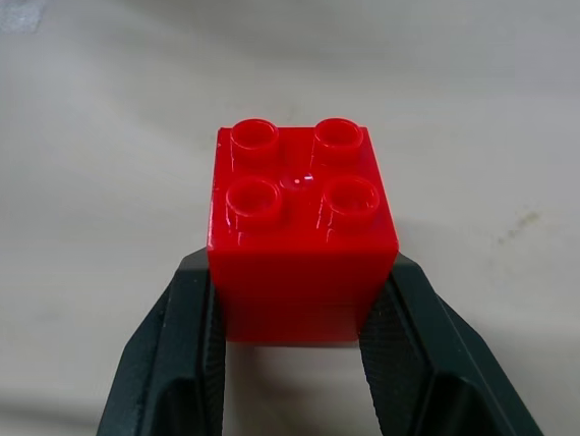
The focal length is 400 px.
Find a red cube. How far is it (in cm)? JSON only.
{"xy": [302, 246], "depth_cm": 6.6}
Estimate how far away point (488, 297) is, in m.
0.105
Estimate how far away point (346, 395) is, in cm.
8.8
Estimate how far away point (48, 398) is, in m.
0.091
